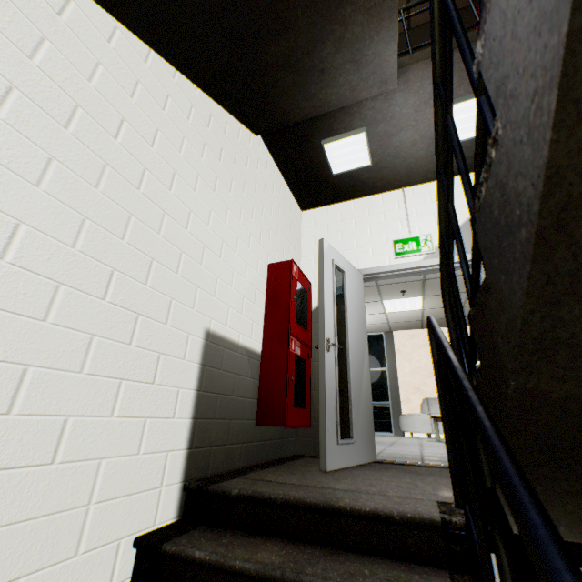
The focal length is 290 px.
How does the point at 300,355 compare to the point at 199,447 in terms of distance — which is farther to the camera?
the point at 300,355

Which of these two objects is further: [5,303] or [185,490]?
[185,490]

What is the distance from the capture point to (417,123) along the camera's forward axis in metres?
3.17

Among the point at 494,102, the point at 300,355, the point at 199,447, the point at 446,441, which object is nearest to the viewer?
the point at 494,102

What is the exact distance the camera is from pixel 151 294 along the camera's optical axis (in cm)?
163

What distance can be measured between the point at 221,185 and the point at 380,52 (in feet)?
5.24

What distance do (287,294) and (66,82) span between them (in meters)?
2.11

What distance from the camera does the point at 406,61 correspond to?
106 inches

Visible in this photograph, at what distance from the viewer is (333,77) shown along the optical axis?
2445 millimetres

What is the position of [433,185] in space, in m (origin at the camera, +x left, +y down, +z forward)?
(-1.91, -1.41, 3.90)

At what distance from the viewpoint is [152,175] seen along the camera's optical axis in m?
1.75

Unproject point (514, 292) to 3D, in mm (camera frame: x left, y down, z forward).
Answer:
(-421, 3, 549)

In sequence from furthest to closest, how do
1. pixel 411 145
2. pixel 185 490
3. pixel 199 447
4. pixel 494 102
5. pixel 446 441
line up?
1. pixel 411 145
2. pixel 199 447
3. pixel 185 490
4. pixel 446 441
5. pixel 494 102

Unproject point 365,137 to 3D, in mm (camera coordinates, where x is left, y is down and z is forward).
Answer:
(-839, -1735, 3295)

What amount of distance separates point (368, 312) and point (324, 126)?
6.11 m

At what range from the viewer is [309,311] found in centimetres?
339

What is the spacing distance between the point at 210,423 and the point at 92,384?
2.98ft

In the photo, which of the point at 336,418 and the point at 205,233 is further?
the point at 336,418

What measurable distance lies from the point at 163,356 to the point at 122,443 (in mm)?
452

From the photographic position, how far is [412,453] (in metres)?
3.84

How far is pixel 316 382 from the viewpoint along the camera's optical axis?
136 inches

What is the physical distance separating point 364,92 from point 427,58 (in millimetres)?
596

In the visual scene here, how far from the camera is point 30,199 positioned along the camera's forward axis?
3.74 feet
